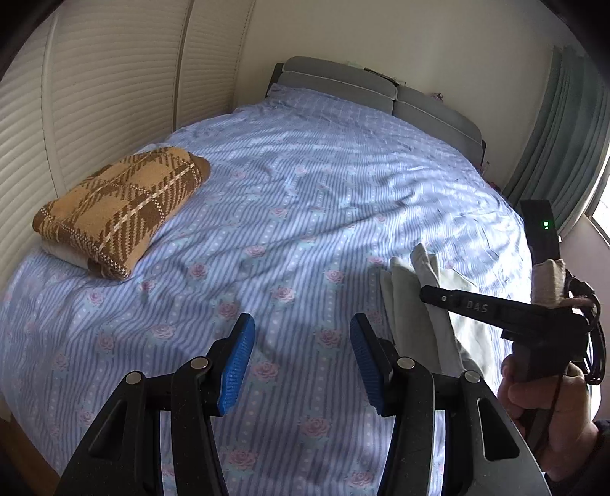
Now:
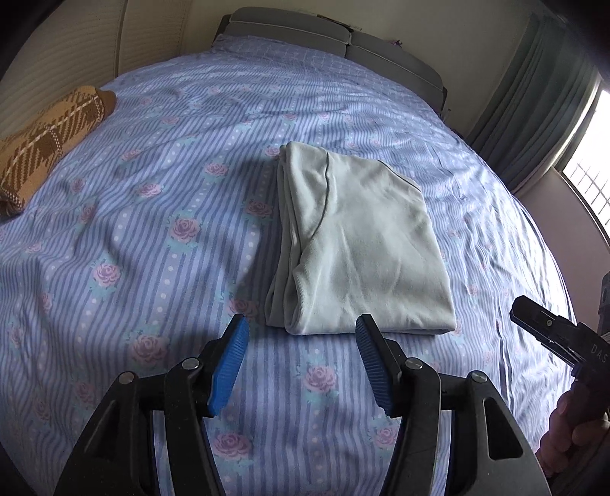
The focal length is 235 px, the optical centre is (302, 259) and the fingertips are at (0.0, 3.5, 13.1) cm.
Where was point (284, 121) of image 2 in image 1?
[378, 225]
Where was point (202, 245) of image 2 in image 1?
[342, 349]
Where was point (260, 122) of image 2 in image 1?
[360, 226]
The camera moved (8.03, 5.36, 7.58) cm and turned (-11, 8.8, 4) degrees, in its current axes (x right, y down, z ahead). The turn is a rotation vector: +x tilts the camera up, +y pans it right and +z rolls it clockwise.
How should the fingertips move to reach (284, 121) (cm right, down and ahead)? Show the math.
In image 1: (378, 225)
Lens distortion: too large to triangulate
Depth: about 26.8 cm
Right of the camera: about -2.3 cm
Down from the camera: about -17.9 cm
Offset = (right, down, depth) - fingertips = (-2.3, -17.9, 26.8) - (0.0, 3.5, 13.1) = (-2.3, -21.4, 13.7) cm
Would closing now pinch that exact spot? no
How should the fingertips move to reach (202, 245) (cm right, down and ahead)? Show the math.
In image 1: (342, 349)
Lens distortion: too large to triangulate
Depth: about 15.6 cm
Right of the camera: about -7.1 cm
Down from the camera: about -1.0 cm
Offset = (right, down, depth) - fingertips = (-7.1, -1.0, 15.6) - (0.0, 3.5, 13.1) = (-7.1, -4.5, 2.5) cm
Would closing now pinch that exact spot? no
